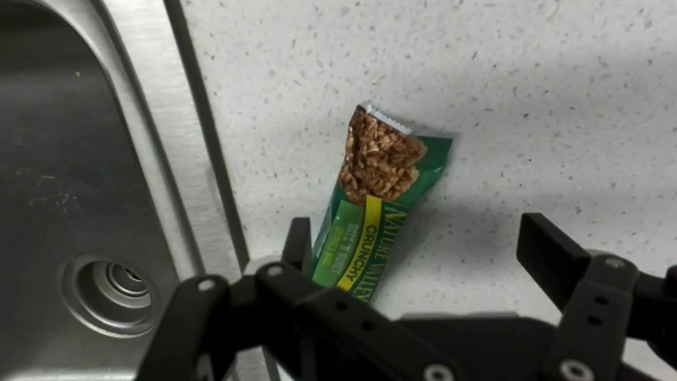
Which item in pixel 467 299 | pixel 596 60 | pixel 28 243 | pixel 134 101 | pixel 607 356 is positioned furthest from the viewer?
pixel 28 243

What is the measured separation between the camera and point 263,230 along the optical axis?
0.739ft

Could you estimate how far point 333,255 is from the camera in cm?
19.9

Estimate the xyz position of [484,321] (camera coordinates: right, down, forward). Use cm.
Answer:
(3.4, 3.2, 9.3)

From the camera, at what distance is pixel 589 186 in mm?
200

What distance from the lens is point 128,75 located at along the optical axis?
19.4cm

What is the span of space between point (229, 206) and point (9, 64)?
0.869 feet

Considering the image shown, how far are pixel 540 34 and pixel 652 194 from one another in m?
0.105

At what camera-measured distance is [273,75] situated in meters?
0.189

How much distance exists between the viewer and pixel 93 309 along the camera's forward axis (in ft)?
1.488

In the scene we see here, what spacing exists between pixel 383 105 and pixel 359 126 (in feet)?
0.053

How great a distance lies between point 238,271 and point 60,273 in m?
0.317

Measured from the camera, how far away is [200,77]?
191mm

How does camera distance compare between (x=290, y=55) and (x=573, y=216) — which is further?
(x=573, y=216)

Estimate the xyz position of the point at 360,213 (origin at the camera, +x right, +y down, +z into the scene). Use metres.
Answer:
(0.009, 0.013, 0.189)

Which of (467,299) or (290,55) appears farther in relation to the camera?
(467,299)

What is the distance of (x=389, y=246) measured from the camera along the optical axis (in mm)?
197

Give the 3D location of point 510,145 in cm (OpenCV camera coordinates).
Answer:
(8.5, -2.0, 19.4)

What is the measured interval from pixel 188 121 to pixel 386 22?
0.360ft

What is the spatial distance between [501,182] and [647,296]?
0.335 ft

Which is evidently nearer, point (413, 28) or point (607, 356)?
point (607, 356)

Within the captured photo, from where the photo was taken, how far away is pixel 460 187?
205mm

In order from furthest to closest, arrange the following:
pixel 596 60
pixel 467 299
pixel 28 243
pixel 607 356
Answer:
1. pixel 28 243
2. pixel 467 299
3. pixel 596 60
4. pixel 607 356
